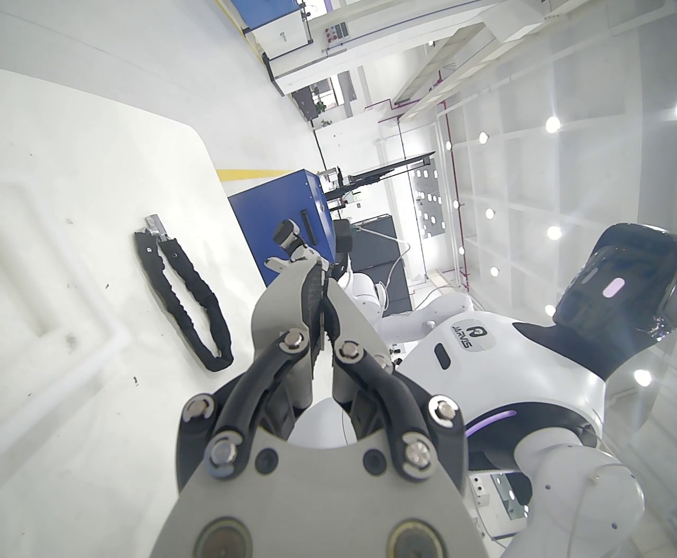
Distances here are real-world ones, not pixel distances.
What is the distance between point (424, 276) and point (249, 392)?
732.2 cm

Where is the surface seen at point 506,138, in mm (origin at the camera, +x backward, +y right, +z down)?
(-4430, 3346, -2646)

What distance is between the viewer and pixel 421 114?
6.54m

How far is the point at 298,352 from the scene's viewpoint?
0.09m

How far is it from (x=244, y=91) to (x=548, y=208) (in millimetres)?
4987

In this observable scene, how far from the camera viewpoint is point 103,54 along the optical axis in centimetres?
106.9

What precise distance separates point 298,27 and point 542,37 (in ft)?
12.08

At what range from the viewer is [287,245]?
0.48 m

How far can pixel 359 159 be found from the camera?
22.160 feet

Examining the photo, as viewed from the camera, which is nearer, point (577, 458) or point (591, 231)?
point (577, 458)

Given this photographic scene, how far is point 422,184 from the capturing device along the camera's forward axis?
251.33 inches

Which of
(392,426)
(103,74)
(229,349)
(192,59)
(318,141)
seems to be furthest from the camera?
(318,141)

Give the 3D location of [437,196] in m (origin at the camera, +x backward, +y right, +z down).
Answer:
(-6.419, 2.905, -2.224)

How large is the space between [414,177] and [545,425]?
696.2cm

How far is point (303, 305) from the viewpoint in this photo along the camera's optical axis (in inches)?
4.30

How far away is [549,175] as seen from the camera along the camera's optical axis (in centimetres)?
384.0

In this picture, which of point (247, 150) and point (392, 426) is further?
point (247, 150)
